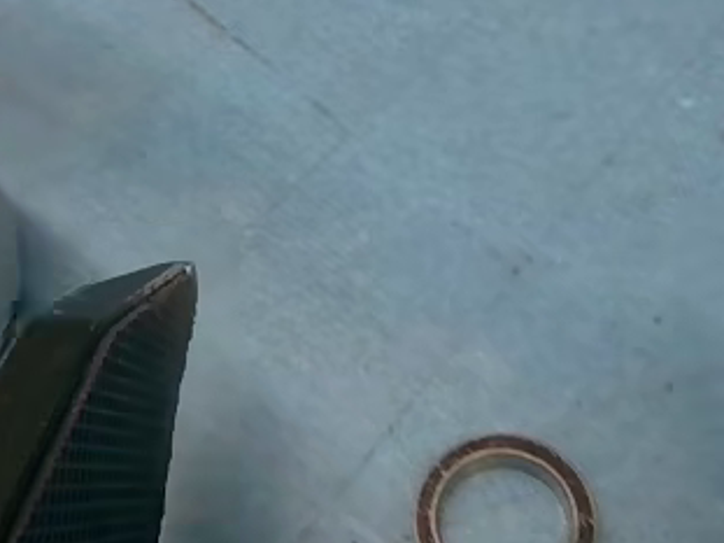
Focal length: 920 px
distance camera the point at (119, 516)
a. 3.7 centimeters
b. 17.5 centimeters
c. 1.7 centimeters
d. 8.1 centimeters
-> d.
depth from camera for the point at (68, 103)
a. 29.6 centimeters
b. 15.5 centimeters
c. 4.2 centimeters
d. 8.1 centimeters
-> b.
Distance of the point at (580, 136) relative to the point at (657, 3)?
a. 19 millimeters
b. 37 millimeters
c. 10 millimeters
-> b.
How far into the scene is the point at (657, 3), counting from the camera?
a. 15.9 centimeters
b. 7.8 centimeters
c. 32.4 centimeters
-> a.
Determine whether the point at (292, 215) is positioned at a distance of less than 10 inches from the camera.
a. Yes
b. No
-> a.
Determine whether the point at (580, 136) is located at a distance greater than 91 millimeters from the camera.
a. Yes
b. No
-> a.
